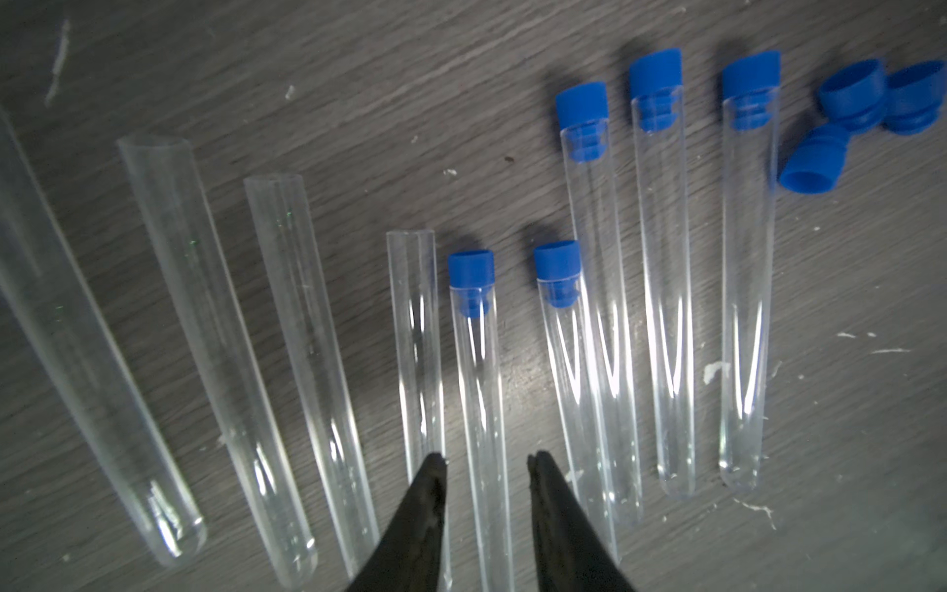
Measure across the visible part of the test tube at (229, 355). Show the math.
Actual span ≈ 1.9 cm
Endpoints: (197, 366), (252, 349)
Span in the image = √((252 − 197)² + (366 − 349)²) = 58 px
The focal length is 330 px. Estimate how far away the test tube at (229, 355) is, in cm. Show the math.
Distance from the camera = focal length × actual span ÷ span in the image = 330 × 1.9 ÷ 58 = 10.8 cm
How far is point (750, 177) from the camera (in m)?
0.13
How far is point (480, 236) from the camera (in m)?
0.12
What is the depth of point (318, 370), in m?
0.12
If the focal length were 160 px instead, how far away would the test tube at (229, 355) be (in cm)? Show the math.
Distance from the camera = focal length × actual span ÷ span in the image = 160 × 1.9 ÷ 58 = 5.2 cm
